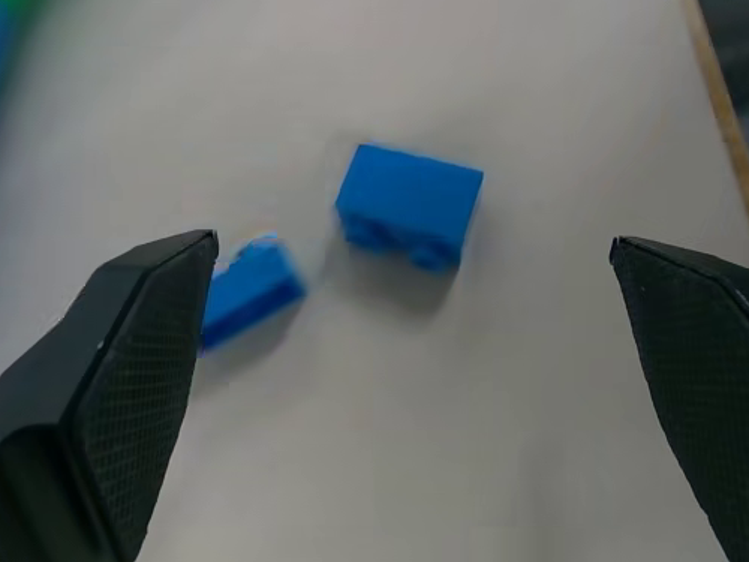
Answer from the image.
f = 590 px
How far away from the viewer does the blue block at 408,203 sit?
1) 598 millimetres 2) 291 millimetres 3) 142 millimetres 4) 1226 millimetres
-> 3
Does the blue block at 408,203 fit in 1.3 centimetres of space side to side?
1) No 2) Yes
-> 1
